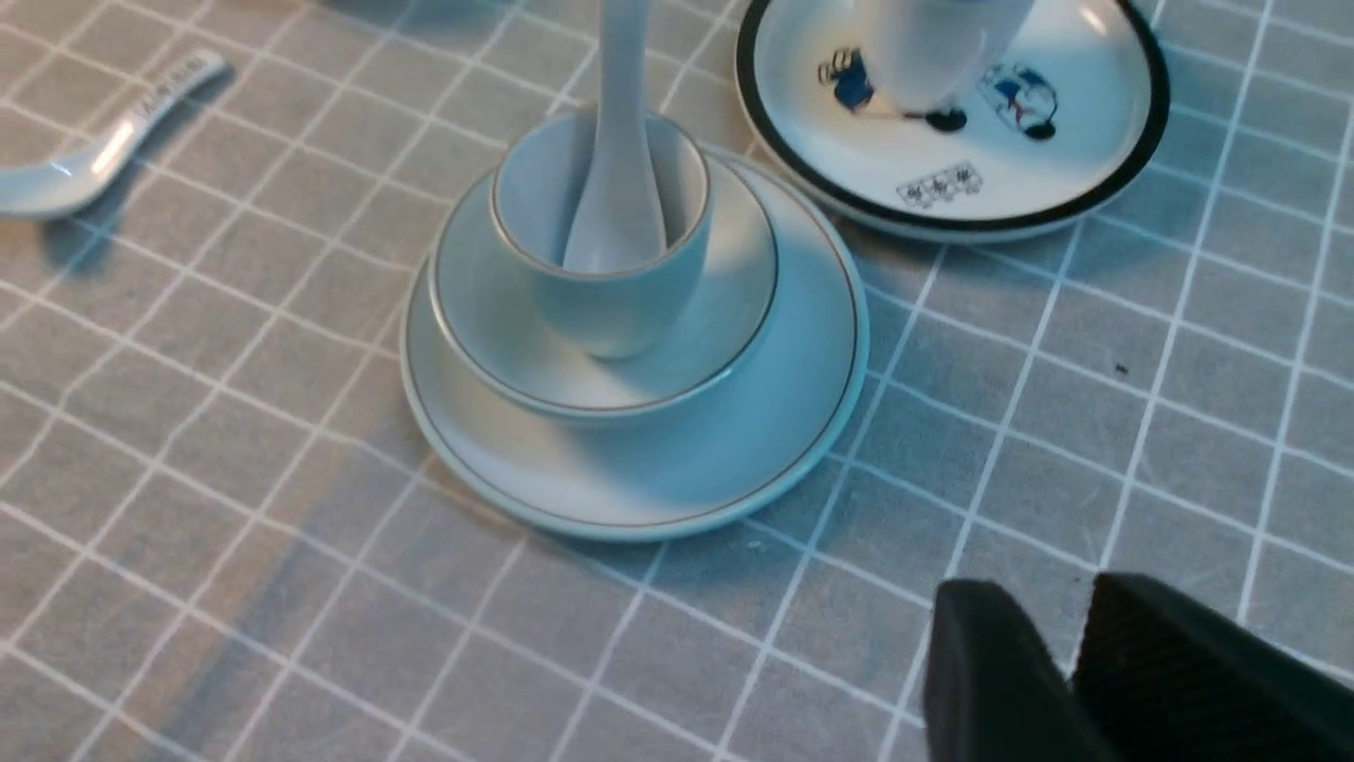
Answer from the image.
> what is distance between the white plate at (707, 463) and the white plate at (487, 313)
99 mm
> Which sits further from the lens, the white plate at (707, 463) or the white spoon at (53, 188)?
the white spoon
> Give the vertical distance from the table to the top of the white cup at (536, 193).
91 mm
